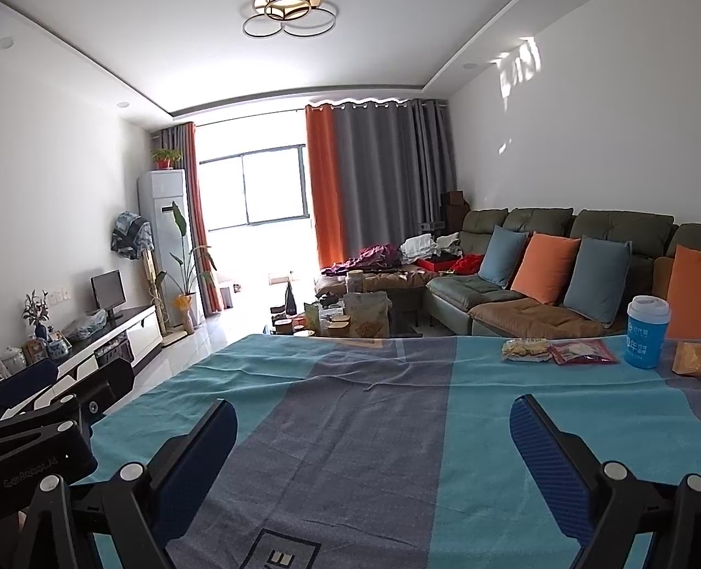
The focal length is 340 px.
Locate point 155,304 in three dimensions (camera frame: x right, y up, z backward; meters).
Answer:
(-1.964, -0.169, -2.980)

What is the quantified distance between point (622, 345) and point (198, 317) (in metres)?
3.734

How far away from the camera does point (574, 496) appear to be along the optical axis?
5.6cm

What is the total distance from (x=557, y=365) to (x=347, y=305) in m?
0.979

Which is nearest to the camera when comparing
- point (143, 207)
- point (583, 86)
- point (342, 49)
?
point (583, 86)

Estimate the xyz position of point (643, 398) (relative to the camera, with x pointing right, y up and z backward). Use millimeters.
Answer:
(289, -108, -225)

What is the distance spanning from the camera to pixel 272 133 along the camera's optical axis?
12.609 ft

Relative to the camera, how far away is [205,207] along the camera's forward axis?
12.992 ft

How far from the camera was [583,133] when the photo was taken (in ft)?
5.367

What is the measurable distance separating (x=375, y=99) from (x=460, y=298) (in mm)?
2921

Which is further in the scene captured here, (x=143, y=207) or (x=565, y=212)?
(x=143, y=207)

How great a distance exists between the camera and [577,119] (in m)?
1.665

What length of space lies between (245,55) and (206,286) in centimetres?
253.7

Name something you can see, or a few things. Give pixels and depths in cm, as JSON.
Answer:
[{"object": "pale snack packet", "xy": [526, 350], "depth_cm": 36.4}, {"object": "cloth-covered counter", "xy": [370, 423], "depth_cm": 28.8}, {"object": "blue cup", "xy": [645, 333], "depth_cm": 26.9}, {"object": "red wrapper", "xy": [584, 352], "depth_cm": 33.8}]

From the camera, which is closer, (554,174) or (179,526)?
(179,526)

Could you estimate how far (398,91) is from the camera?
11.320 ft

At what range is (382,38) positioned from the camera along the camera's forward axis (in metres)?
2.245

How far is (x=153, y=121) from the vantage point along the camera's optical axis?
3100mm
